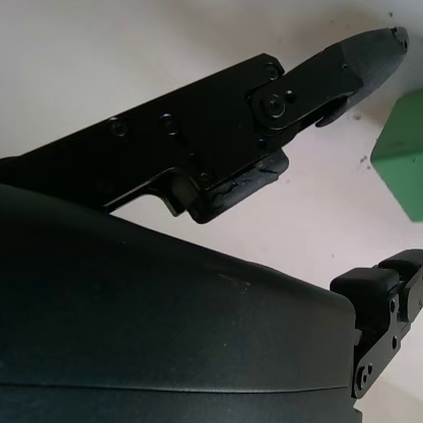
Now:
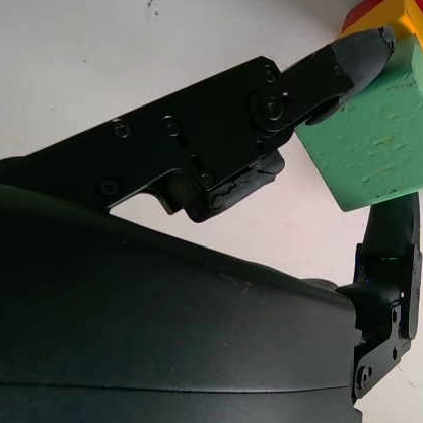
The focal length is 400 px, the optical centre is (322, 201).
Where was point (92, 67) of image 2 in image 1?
[282, 189]
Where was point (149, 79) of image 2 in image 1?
[337, 208]
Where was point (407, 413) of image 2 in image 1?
out of view
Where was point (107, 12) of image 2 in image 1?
[302, 159]
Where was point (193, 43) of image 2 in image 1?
[390, 194]
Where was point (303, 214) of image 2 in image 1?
out of view
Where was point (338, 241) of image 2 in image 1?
out of view
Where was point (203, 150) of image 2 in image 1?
on the gripper
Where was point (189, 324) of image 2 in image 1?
on the gripper
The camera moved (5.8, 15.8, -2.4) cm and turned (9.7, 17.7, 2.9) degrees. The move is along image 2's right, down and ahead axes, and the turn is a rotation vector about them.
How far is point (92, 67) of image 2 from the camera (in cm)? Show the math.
In image 1: (282, 189)
Lens distortion: small
Without the rotation = (282, 189) rotated by (-9.7, -17.7, -2.9) degrees = (149, 265)
Shift in y = 265 - 67 = 198 px
Pixels from centre = 265 - 201 = 64 px
Depth = (focal length * move down - pixels from centre * move ahead) / shift = (400 * 15.8 - 64 * (-2.4)) / 198 = (6320 - (-153.6)) / 198 = 6473.6 / 198 = 32.7 cm
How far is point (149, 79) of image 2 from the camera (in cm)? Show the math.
In image 1: (337, 208)
Lens distortion: small
Without the rotation = (337, 208) rotated by (-9.7, -17.7, -2.9) degrees = (212, 281)
Shift in y = 281 - 79 = 202 px
Pixels from centre = 281 - 201 = 80 px
Depth = (focal length * move down - pixels from centre * move ahead) / shift = (400 * 15.8 - 80 * (-2.4)) / 202 = (6320 - (-192)) / 202 = 6512 / 202 = 32.2 cm
